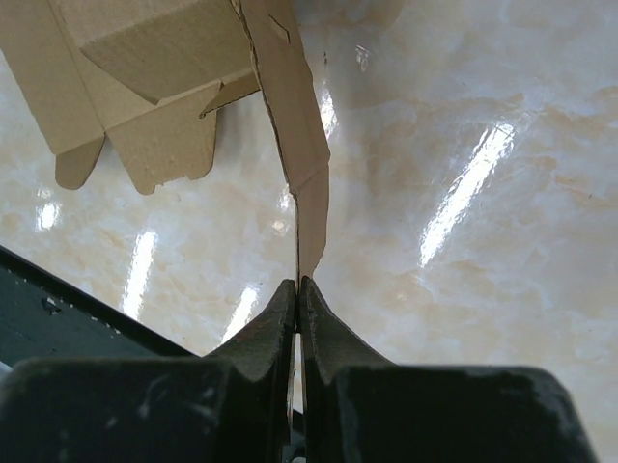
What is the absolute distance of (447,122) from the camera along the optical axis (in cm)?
19.7

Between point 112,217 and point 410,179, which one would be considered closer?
point 410,179

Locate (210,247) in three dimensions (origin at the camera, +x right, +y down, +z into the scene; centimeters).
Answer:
(-6.9, 0.9, 26.6)

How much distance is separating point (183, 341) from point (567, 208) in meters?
0.28

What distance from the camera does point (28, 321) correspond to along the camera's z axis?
342 mm

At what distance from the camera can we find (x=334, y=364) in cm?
7.2

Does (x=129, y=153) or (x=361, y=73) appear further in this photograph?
(x=129, y=153)

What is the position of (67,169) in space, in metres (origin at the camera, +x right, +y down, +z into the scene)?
(-0.153, -0.041, 0.237)

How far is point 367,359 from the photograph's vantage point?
0.07 meters

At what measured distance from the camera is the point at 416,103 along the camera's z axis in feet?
0.65

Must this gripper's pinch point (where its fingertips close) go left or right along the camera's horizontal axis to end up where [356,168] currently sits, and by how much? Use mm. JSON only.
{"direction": "right", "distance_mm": 31}

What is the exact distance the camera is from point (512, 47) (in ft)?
0.58

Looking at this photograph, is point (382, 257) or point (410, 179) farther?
point (382, 257)

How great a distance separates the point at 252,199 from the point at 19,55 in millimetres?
168

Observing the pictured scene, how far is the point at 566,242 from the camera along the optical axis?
206 mm

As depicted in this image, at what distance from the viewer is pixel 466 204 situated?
0.21 meters

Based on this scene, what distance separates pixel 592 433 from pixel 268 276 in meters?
0.24

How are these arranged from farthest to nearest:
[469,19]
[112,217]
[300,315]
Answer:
[112,217] > [469,19] > [300,315]

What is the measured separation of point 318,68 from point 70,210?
0.707 ft

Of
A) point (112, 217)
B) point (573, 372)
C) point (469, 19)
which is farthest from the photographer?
point (112, 217)

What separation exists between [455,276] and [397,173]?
73mm

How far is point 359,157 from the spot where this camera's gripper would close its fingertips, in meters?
0.10

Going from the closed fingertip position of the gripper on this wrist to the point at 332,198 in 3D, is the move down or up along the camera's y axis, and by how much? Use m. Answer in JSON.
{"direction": "up", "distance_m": 0.042}

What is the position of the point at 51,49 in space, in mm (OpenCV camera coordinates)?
(-156, -112, 226)

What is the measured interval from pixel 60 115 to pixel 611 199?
323mm

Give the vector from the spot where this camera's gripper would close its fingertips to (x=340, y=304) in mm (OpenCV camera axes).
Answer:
(25, 27, 108)

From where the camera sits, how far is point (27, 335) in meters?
0.35
